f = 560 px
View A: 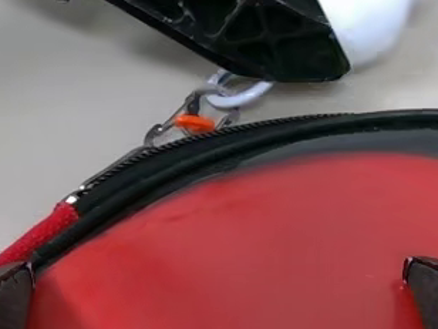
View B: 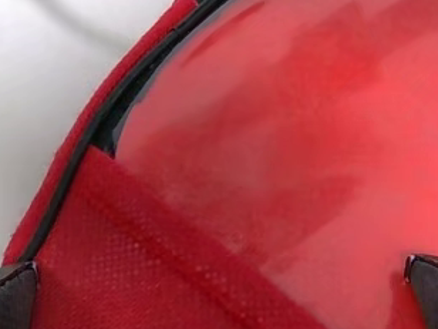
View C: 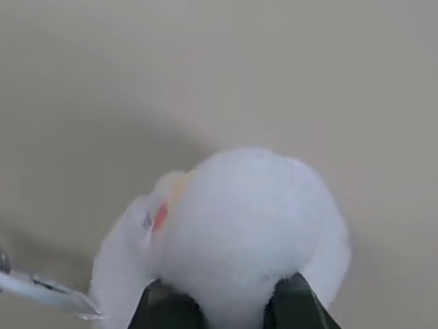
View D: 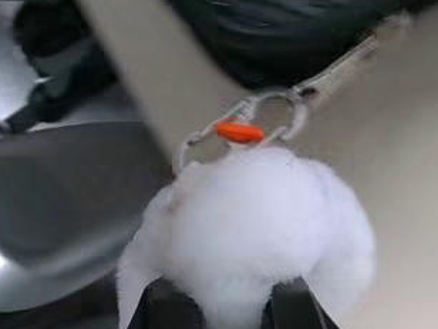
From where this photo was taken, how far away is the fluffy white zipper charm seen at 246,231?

8.3 cm

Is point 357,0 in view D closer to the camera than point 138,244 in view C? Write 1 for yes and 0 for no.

0

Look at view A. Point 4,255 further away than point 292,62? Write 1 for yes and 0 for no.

0

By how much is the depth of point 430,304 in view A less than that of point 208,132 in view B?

2.3 cm

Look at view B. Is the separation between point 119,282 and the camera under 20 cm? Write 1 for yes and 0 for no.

1

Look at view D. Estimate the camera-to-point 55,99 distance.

94.8 cm

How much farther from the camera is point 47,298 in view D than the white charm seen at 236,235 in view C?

19.6 cm

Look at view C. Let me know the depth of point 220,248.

8.0 cm

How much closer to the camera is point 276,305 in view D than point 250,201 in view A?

4.2 cm

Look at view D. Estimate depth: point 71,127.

34.5 cm

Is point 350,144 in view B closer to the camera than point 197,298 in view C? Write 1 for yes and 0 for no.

0

